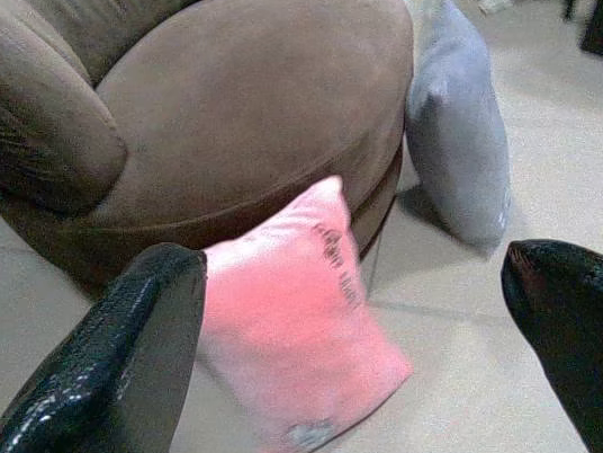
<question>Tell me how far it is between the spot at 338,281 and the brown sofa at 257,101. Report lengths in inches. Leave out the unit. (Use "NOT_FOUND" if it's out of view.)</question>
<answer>10.1</answer>
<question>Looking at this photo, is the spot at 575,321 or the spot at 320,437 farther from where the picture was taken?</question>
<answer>spot at 320,437</answer>
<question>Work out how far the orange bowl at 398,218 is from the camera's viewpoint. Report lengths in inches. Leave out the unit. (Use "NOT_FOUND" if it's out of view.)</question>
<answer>NOT_FOUND</answer>
